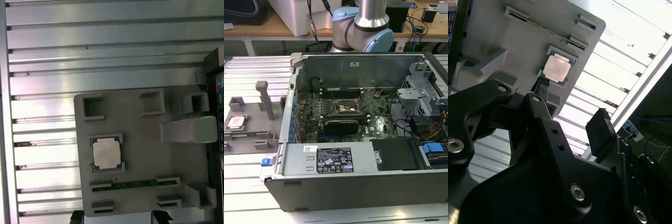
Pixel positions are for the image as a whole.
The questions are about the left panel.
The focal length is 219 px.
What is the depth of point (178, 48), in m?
0.376
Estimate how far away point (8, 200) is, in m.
0.371
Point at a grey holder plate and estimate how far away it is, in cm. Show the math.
Location: (150, 164)
Opposite edges: (78, 155), (207, 146)
Size in the image = √((207 − 78)² + (155 − 146)²) = 129 px
Physical size ≈ 22.0 cm
Depth = focal length × physical size / size in the image = 219 × 22.0 / 129 = 37.3 cm
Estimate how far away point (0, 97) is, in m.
0.372
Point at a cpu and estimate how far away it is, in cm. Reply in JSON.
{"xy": [107, 153], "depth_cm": 35.2}
